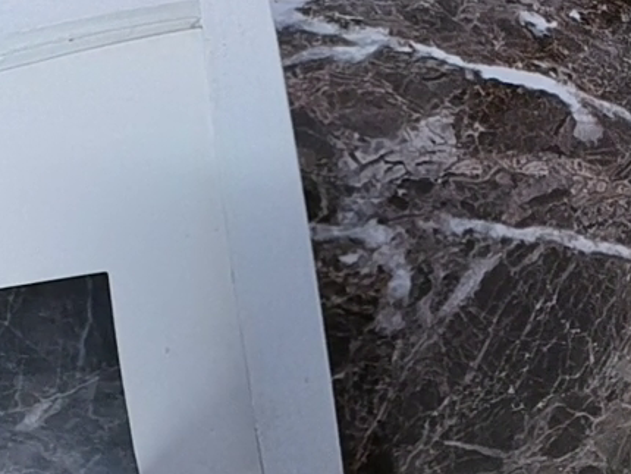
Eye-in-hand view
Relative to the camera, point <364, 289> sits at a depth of 0.11 m.
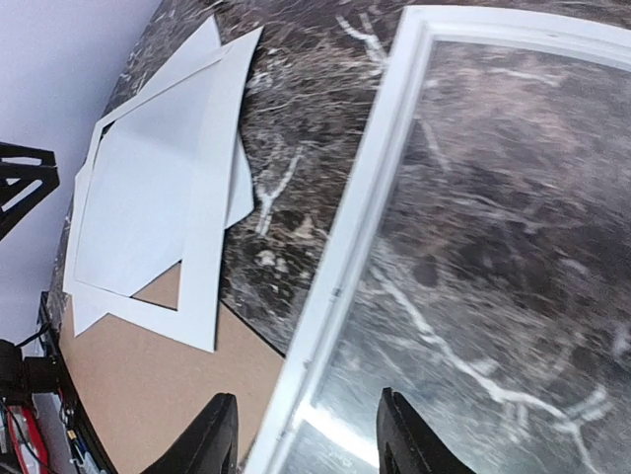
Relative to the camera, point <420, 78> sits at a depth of 0.19 m.
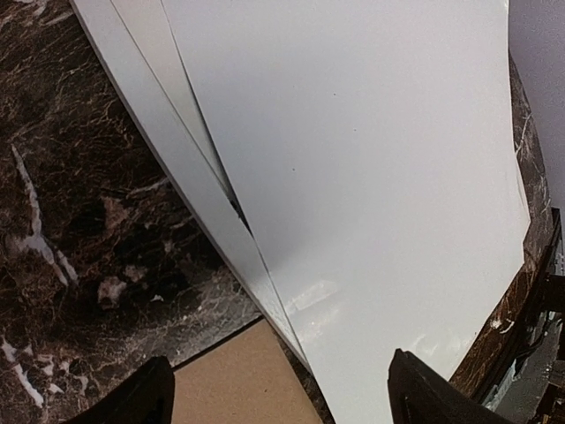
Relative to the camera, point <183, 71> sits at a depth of 0.14 m.
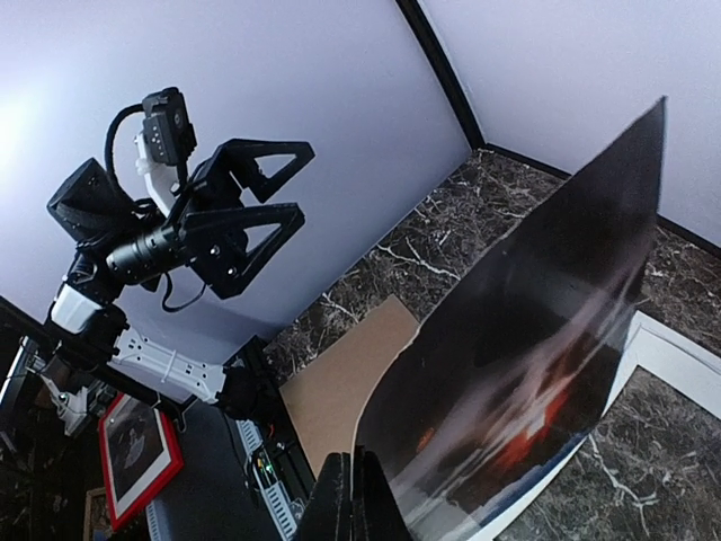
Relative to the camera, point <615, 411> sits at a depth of 0.41 m.
